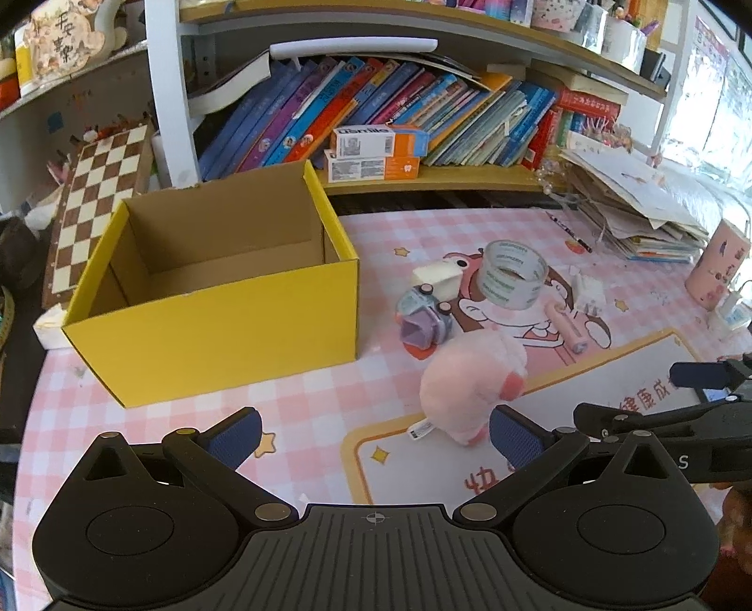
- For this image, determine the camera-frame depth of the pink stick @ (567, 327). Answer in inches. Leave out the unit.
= 14.1
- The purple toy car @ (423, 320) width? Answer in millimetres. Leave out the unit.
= 50
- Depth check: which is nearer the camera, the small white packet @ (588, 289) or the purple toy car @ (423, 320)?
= purple toy car
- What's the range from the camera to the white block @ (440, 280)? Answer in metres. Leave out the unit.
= 0.357
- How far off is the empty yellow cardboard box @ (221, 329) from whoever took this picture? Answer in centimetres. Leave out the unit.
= 24.7
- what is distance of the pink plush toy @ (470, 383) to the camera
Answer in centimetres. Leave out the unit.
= 23.5
